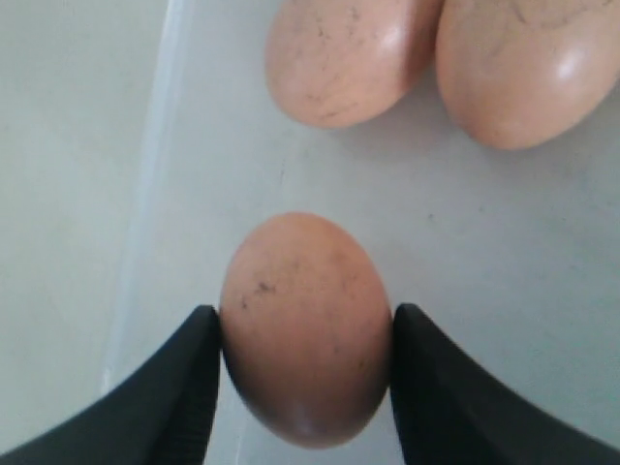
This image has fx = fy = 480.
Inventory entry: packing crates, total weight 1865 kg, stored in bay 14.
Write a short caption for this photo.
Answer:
A gripper with two dark fingers holds a brown egg above a pale surface, with two more eggs nearby.
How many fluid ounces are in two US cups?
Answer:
16 fluid ounces
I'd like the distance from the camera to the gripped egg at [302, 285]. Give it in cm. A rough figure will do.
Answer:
10 centimeters.
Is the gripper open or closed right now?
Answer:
Partly closed, around an object
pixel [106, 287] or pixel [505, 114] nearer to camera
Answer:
Pixel [505, 114].
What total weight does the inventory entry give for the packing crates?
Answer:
1865 kg
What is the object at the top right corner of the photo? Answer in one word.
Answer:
Egg
